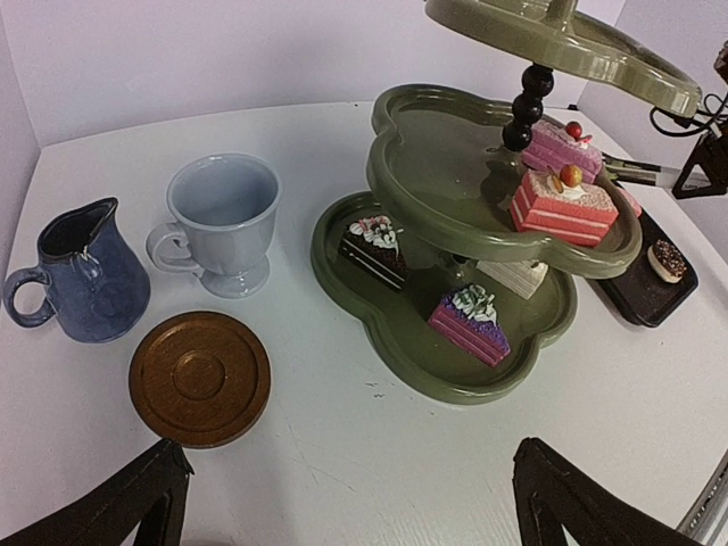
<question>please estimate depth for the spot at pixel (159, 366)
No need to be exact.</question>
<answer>10 inches.</answer>
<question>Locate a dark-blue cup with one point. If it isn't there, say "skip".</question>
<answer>(80, 273)</answer>
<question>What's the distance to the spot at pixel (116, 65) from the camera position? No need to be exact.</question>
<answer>16 inches.</answer>
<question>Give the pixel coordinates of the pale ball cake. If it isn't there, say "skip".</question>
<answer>skip</answer>
